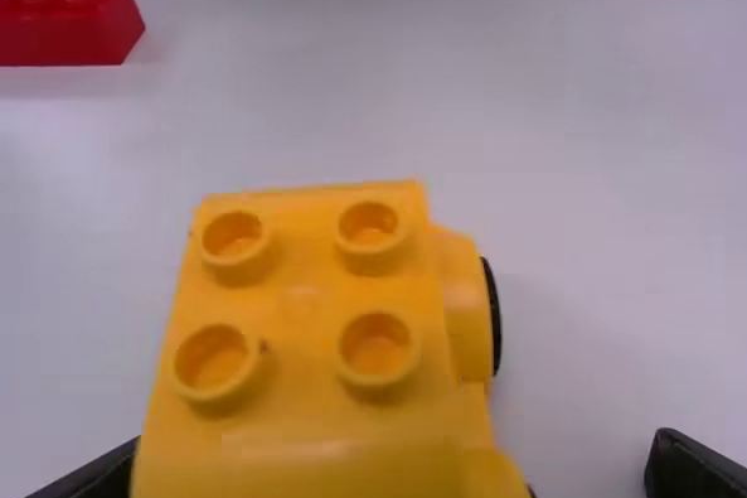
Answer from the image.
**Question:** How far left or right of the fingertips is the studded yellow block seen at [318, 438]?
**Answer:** Left by 11 mm

